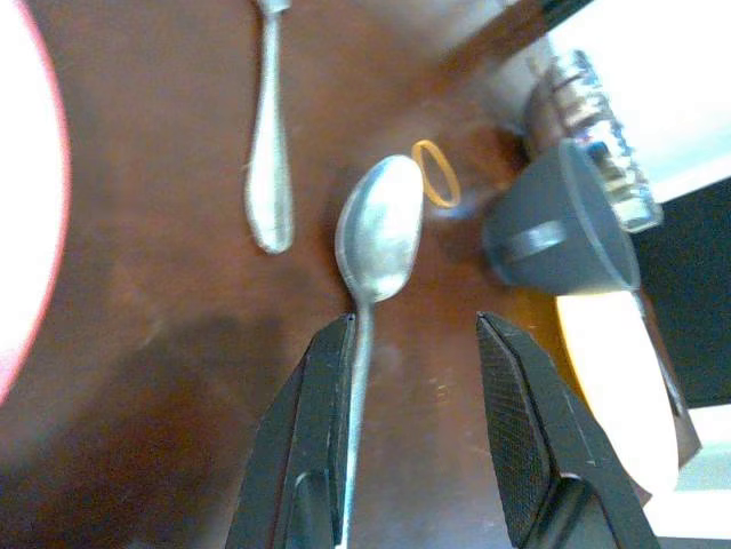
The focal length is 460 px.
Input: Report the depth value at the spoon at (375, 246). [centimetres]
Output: roughly 17.3 cm
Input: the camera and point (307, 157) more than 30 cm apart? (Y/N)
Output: N
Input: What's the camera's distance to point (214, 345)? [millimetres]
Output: roughly 134 mm
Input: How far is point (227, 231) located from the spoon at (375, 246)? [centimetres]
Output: roughly 5.3 cm
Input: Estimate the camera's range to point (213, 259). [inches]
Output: roughly 5.7 in
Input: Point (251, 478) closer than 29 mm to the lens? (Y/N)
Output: N
